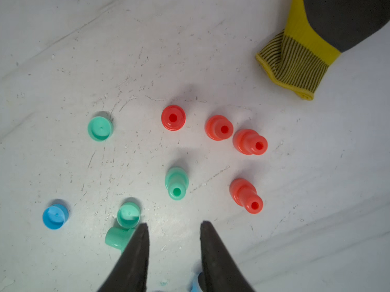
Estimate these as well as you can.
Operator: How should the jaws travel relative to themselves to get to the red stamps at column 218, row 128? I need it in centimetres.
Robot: 4.1 cm right / 1.8 cm up / 8.6 cm forward
